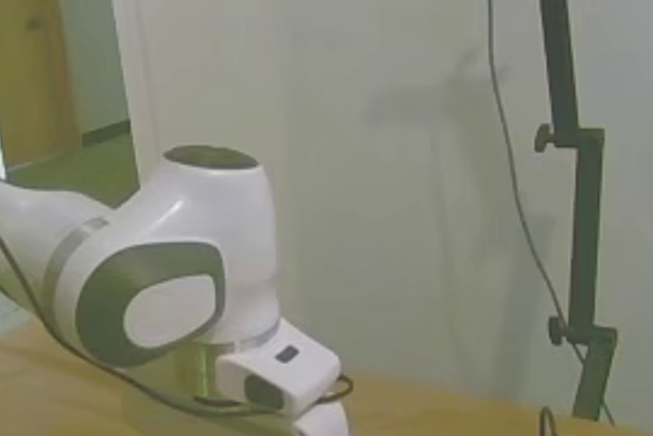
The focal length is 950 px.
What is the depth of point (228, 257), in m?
0.655
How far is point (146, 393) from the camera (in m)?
0.777
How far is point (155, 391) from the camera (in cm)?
77.2
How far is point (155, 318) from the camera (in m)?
0.614
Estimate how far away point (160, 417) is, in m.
0.774
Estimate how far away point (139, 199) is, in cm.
64.5
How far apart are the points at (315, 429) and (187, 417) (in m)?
0.126
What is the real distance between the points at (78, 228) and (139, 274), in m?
0.066
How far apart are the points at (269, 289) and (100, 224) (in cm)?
13.7
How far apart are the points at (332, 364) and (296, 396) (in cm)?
4.6
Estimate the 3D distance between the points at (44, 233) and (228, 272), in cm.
13.1
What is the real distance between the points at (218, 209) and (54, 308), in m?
0.129
